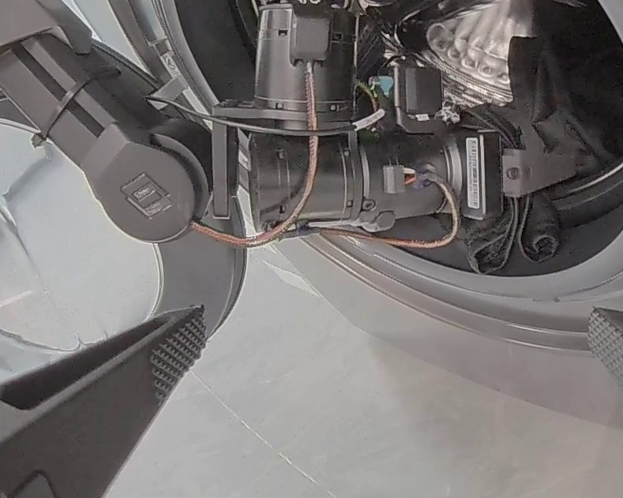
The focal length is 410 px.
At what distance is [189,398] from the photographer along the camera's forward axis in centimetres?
83.0

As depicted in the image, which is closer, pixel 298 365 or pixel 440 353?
pixel 440 353

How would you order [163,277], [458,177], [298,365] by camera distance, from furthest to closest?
[298,365]
[163,277]
[458,177]

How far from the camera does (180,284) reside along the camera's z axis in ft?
1.425

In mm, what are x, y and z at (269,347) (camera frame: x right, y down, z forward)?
(-79, 185, 803)

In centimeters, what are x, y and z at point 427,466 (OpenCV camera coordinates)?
(13.8, 29.3, 52.7)

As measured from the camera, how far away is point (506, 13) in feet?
1.200

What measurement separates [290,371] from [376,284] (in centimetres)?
39.6

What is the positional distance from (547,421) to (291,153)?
47.6cm

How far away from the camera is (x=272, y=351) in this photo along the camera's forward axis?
2.605 ft

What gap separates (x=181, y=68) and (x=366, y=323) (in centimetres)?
43.4

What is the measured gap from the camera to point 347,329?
0.731 meters

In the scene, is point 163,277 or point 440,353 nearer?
point 163,277

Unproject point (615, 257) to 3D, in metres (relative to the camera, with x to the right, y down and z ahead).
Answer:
(0.140, 0.013, 0.166)

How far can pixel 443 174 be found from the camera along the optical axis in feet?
0.757

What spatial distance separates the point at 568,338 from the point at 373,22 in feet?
1.402

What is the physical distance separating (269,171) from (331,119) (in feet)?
0.138

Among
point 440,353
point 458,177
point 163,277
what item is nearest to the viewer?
point 458,177

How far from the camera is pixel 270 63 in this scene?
18.9 centimetres

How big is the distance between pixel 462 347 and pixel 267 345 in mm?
456

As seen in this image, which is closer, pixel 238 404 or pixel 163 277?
pixel 163 277

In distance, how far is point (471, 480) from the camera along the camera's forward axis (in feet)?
1.588

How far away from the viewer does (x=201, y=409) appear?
0.798m
